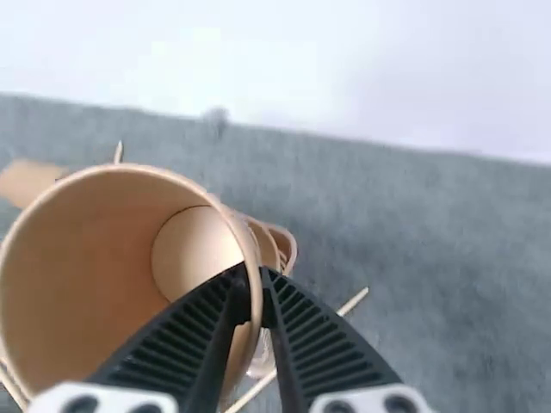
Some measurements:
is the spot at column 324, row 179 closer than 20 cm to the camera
No
